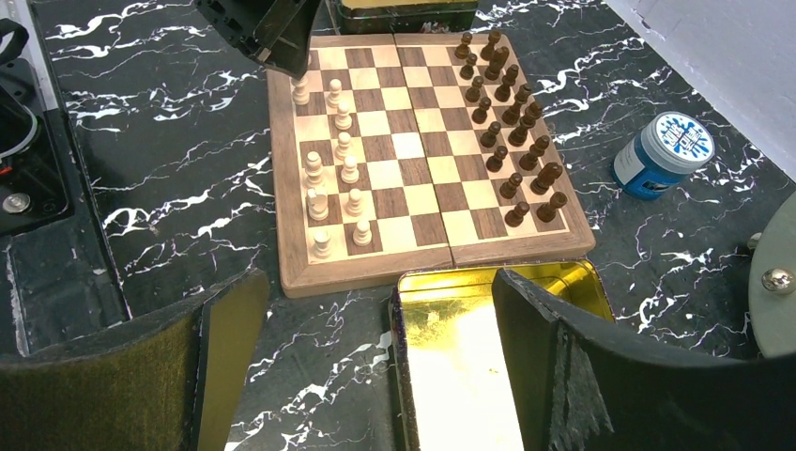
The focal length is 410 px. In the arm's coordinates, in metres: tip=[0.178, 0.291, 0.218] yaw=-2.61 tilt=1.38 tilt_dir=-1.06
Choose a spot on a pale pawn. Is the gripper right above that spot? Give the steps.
Pale pawn: at (344, 121)
Spot straight below the gripper: (358, 373)
Offset right in the image ≈ -0.023 m
Offset up in the image ≈ 0.225 m
Image right, in the arm's axes = (cos(yaw), sin(yaw)) = (cos(-2.61), sin(-2.61)) = (-0.862, -0.507)
Image up, in the arm's axes = (-sin(yaw), cos(yaw)) = (0.507, -0.862)
Move = offset right * image right + offset up * image up = -0.023 * (-0.862, -0.507) + 0.225 * (0.507, -0.862) = (0.134, -0.182) m
Goal = tip + move = (0.178, 0.291) + (0.134, -0.182) = (0.312, 0.109) m
Distance to move = sqrt(0.134^2 + (-0.182)^2) = 0.226 m
Lined up (within 0.02 m)? 0.226 >= 0.02, so no
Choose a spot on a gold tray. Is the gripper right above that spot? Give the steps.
Gold tray: at (454, 389)
Spot straight below the gripper: (358, 373)
Offset right in the image ≈ 0.077 m
Offset up in the image ≈ -0.013 m
Image right, in the arm's axes = (cos(yaw), sin(yaw)) = (cos(-2.61), sin(-2.61)) = (-0.862, -0.507)
Image up, in the arm's axes = (-sin(yaw), cos(yaw)) = (0.507, -0.862)
Move = offset right * image right + offset up * image up = 0.077 * (-0.862, -0.507) + (-0.013) * (0.507, -0.862) = (-0.073, -0.028) m
Goal = tip + move = (0.178, 0.291) + (-0.073, -0.028) = (0.105, 0.263) m
Distance to move = sqrt((-0.073)^2 + (-0.028)^2) = 0.078 m
Lined up (within 0.02 m)? 0.078 >= 0.02, so no
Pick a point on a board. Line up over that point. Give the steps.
Board: at (435, 204)
Spot straight below the gripper: (358, 373)
Offset right in the image ≈ 0.064 m
Offset up in the image ≈ 0.144 m
Image right, in the arm's axes = (cos(yaw), sin(yaw)) = (cos(-2.61), sin(-2.61)) = (-0.862, -0.507)
Image up, in the arm's axes = (-sin(yaw), cos(yaw)) = (0.507, -0.862)
Move = offset right * image right + offset up * image up = 0.064 * (-0.862, -0.507) + 0.144 * (0.507, -0.862) = (0.018, -0.157) m
Goal = tip + move = (0.178, 0.291) + (0.018, -0.157) = (0.196, 0.134) m
Distance to move = sqrt(0.018^2 + (-0.157)^2) = 0.158 m
Lined up already (within 0.02 m)? 0.158 >= 0.02, so no
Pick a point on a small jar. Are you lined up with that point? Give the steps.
Small jar: at (670, 149)
Spot straight below the gripper: (358, 373)
Offset right in the image ≈ 0.289 m
Offset up in the image ≈ 0.193 m
Image right, in the arm's axes = (cos(yaw), sin(yaw)) = (cos(-2.61), sin(-2.61)) = (-0.862, -0.507)
Image up, in the arm's axes = (-sin(yaw), cos(yaw)) = (0.507, -0.862)
Move = offset right * image right + offset up * image up = 0.289 * (-0.862, -0.507) + 0.193 * (0.507, -0.862) = (-0.151, -0.313) m
Goal = tip + move = (0.178, 0.291) + (-0.151, -0.313) = (0.027, -0.022) m
Distance to move = sqrt((-0.151)^2 + (-0.313)^2) = 0.348 m
Lined up (within 0.02 m)? 0.348 >= 0.02, so no
